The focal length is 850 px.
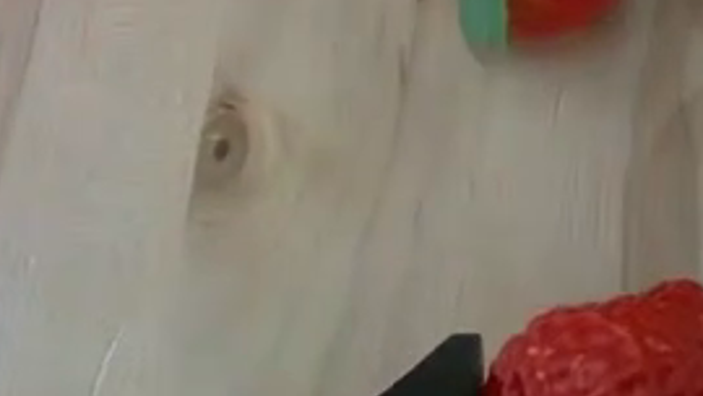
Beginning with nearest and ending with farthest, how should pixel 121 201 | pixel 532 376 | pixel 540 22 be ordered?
pixel 532 376
pixel 540 22
pixel 121 201

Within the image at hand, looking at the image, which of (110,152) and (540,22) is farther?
(110,152)

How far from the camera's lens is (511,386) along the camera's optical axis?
0.092 metres

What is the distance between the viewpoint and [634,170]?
4.52 inches

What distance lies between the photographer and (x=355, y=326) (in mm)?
121

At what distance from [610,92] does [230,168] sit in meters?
0.058

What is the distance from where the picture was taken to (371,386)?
0.119 metres

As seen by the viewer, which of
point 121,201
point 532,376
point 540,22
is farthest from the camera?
point 121,201

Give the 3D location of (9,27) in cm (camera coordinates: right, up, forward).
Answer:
(-5.4, 2.8, 15.2)

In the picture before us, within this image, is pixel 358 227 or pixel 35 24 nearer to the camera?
pixel 358 227

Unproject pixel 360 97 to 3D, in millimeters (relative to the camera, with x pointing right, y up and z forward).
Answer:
(2, 15, 130)

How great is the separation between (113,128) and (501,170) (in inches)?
2.42

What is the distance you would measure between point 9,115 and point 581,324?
0.328 ft

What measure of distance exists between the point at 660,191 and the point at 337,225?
4.7cm

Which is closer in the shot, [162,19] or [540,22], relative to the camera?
[540,22]

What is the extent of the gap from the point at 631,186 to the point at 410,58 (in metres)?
0.039

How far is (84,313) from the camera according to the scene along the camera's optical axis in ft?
0.441

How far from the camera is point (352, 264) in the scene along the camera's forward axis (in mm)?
124

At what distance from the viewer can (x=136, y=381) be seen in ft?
0.425

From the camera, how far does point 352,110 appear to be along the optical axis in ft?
0.426

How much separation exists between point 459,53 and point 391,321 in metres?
0.041

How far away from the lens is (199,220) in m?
0.133

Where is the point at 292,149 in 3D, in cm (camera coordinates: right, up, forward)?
(-0.8, 0.7, 13.1)
